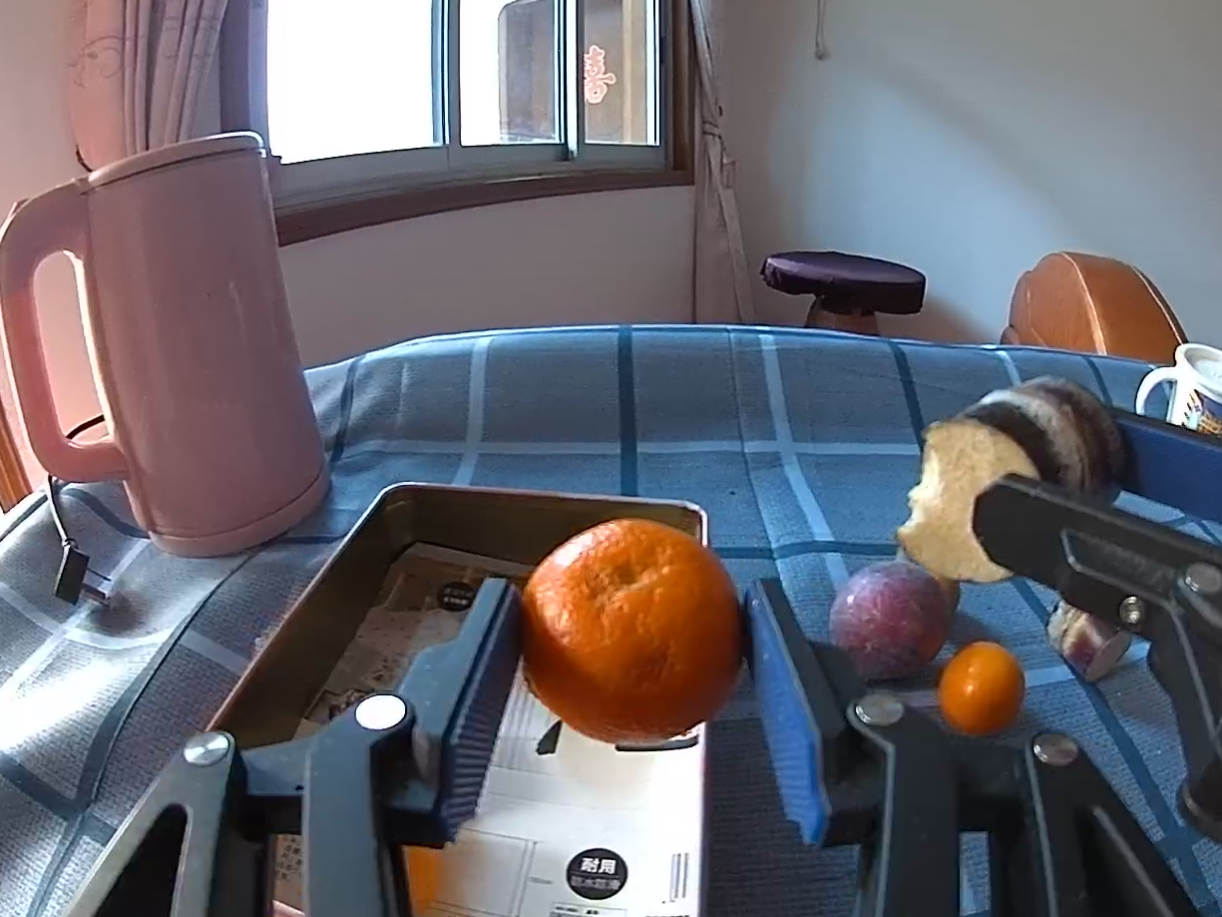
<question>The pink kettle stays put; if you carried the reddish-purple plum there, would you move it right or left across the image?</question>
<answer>left</answer>
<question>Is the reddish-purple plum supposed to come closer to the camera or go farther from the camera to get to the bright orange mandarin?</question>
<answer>closer</answer>
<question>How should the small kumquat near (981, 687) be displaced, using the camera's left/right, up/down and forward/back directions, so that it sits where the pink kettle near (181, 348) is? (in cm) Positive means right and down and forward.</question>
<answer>[-36.2, -13.7, +7.1]</answer>
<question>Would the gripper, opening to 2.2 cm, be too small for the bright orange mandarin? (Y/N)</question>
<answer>Y</answer>
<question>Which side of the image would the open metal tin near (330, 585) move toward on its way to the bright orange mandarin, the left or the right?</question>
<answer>right</answer>
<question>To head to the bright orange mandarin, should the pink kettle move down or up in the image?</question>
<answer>down</answer>
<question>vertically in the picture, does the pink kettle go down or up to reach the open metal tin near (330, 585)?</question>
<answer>down</answer>
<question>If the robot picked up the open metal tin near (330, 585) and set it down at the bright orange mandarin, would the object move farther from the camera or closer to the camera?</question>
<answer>closer</answer>
